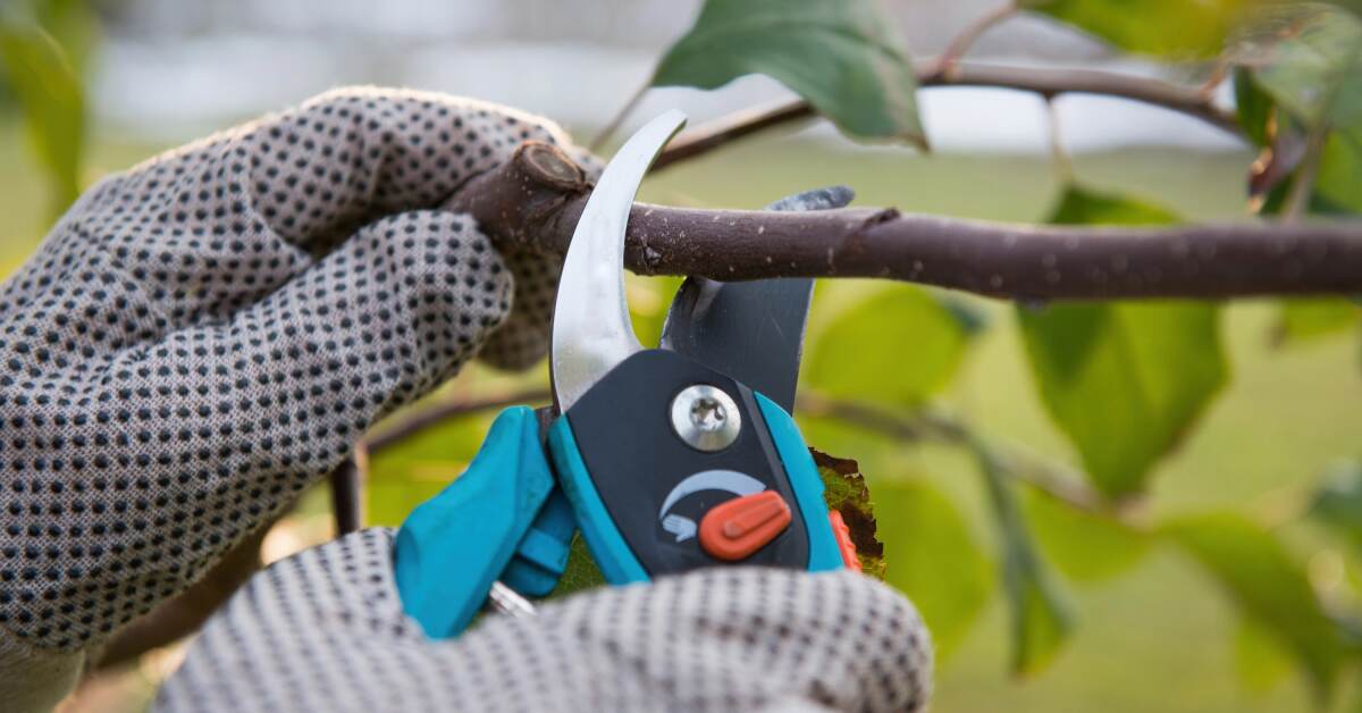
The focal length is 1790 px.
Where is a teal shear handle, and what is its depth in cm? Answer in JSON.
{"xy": [485, 531], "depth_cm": 32.5}
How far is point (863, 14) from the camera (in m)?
0.460
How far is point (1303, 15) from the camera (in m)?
0.405
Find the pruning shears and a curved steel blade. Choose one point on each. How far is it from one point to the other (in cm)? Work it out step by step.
Pruning shears: pixel (635, 438), depth ≈ 33.6 cm
Curved steel blade: pixel (600, 271), depth ≈ 34.8 cm
Gap in the image plane ≈ 3.3 cm
Depth gap = 34.8 - 33.6 = 1.2 cm
Straight-line distance = sqrt(gap in the image plane^2 + depth gap^2) = sqrt(3.3^2 + 1.2^2) = 3.5 cm
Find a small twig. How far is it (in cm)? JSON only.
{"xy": [975, 80], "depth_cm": 50.5}
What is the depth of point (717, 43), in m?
0.465
